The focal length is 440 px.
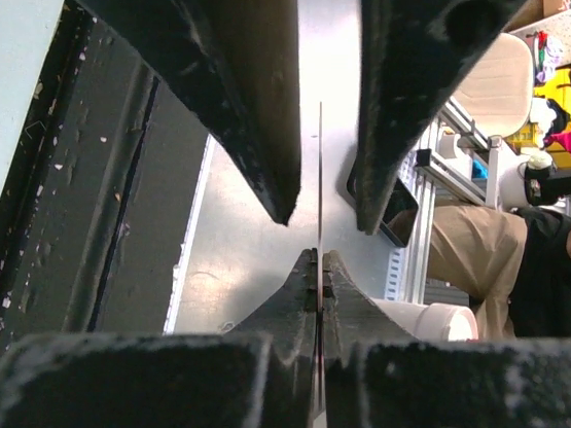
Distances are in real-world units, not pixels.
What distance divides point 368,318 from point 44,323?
30.2cm

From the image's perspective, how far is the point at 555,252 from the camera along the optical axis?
35.99 inches

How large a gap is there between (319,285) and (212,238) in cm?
32.0

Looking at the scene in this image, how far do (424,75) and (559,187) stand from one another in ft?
3.022

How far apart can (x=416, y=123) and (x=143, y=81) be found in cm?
34.0

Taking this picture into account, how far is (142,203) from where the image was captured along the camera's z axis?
371mm

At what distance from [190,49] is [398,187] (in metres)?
0.600

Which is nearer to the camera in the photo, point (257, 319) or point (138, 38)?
point (138, 38)

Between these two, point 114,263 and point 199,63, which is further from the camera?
point 114,263

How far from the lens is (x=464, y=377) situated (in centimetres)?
3.1

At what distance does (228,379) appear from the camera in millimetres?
33

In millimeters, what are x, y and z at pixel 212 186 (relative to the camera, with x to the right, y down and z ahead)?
(-67, -26, 421)

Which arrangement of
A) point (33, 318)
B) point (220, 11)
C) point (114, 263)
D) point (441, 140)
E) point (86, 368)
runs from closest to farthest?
point (86, 368)
point (220, 11)
point (33, 318)
point (114, 263)
point (441, 140)

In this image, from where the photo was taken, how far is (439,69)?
0.063m

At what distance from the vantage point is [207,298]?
0.416m

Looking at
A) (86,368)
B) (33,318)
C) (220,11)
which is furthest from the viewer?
(33,318)

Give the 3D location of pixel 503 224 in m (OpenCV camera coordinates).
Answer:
(0.458, 0.023, 0.890)

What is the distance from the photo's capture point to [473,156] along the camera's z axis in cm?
87.5

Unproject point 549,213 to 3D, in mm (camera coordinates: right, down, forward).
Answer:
(570, -1, 901)

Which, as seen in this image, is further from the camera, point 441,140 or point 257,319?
point 441,140

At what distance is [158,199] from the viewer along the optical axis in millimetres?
381

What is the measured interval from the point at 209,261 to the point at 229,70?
357 millimetres

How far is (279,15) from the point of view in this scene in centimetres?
8.3
